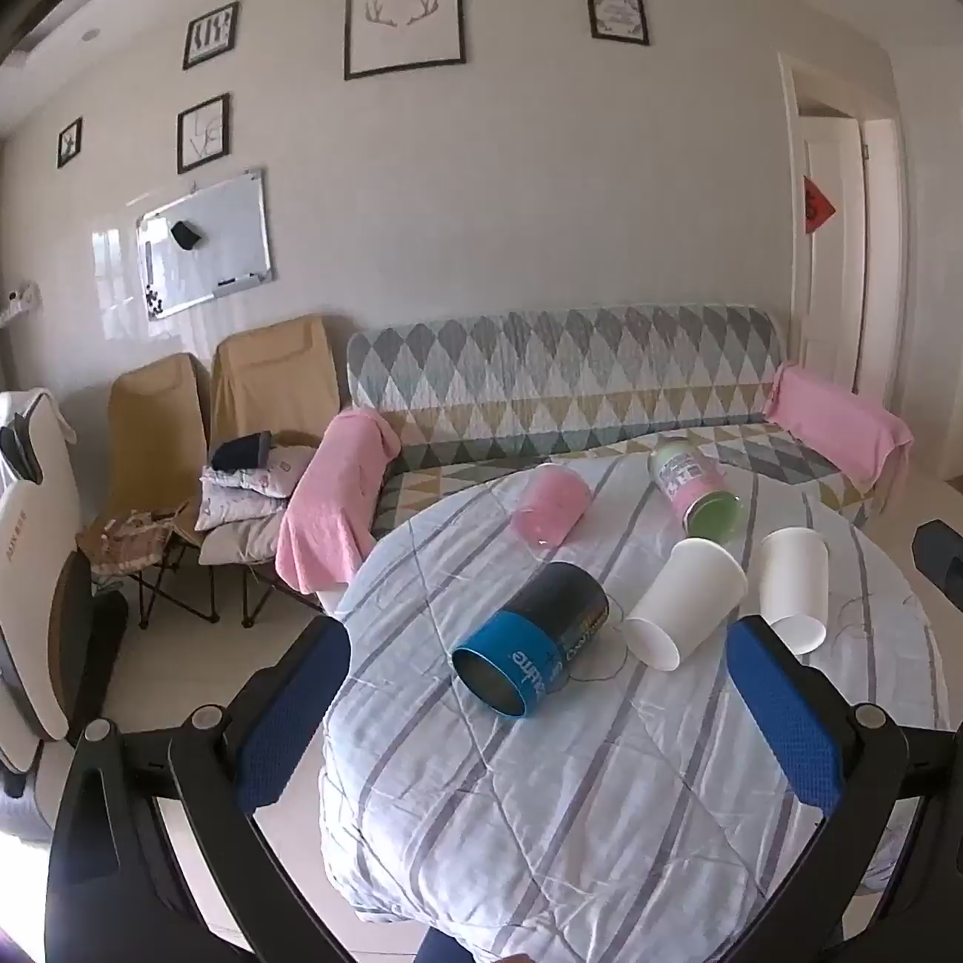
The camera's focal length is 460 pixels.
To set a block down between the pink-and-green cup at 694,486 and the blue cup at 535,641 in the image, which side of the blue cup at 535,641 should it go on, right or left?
right
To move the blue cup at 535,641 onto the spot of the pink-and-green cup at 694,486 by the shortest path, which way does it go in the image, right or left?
right
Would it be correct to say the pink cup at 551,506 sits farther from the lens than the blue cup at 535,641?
yes
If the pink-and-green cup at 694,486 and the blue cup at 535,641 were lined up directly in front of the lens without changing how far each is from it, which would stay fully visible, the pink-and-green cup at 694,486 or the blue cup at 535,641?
the blue cup
